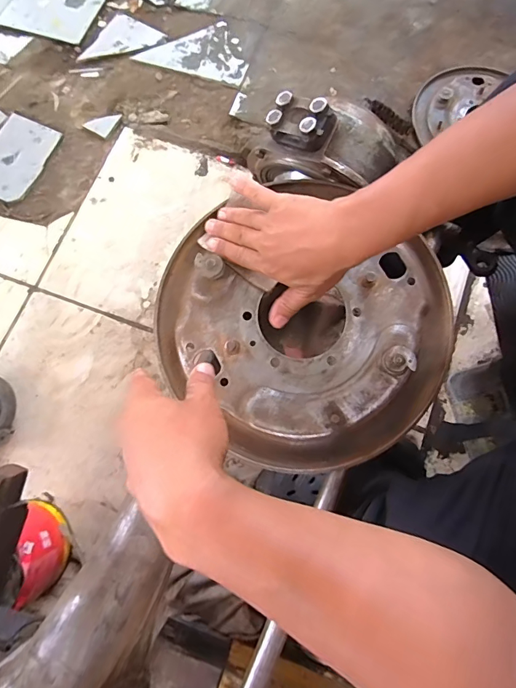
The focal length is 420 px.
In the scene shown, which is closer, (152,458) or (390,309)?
(152,458)

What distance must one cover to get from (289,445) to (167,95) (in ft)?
2.802

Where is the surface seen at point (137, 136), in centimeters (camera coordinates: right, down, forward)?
(-26.0, -45.7, 89.5)

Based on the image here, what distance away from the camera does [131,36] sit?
3.051 feet

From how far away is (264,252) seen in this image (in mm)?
394

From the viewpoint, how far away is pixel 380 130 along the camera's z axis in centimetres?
45.8

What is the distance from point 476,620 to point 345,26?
1.105 meters

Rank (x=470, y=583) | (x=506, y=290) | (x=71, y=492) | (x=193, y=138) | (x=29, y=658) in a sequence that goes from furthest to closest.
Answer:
(x=193, y=138) > (x=71, y=492) > (x=506, y=290) > (x=29, y=658) > (x=470, y=583)

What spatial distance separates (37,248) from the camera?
2.839 ft

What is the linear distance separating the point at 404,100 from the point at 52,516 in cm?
104.9

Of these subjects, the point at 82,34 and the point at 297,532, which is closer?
the point at 297,532

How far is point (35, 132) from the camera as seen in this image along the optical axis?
0.904 m

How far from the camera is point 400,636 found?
0.230 meters

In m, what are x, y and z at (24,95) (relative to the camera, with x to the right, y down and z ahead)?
(-0.525, -0.567, 0.938)

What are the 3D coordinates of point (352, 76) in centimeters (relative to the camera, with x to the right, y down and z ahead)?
(20.8, -59.0, 84.7)

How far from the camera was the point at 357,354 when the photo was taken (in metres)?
0.416

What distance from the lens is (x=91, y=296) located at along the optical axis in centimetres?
84.1

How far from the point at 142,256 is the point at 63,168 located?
0.910 feet

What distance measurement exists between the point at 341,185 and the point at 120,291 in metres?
0.540

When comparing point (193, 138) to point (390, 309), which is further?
point (193, 138)

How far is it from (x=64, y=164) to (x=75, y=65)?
260mm

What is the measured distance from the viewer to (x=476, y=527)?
317 mm

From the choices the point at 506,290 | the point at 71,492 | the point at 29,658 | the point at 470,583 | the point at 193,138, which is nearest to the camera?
the point at 470,583
